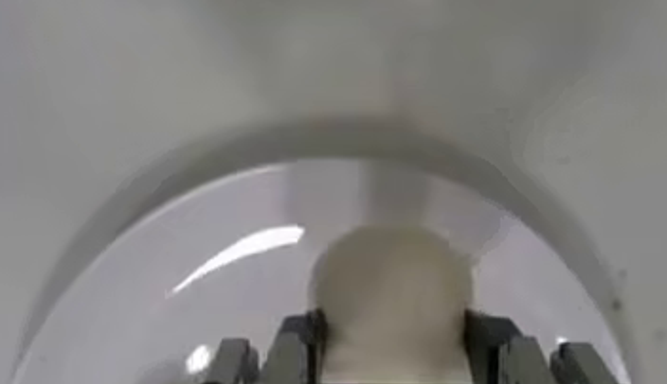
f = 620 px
I'd like the distance from the camera to point <544, 6>. A rough figure will do.
367 millimeters.

Could you work out the distance between point <44, 260> and point <72, 65>? A rough figure will do.
109 millimeters.

How far is it from point <340, 184> over to point <133, 125>? A rough figure will do.
121 millimeters.

the depth at point <628, 171>? A rough figure will do.
369 millimeters.

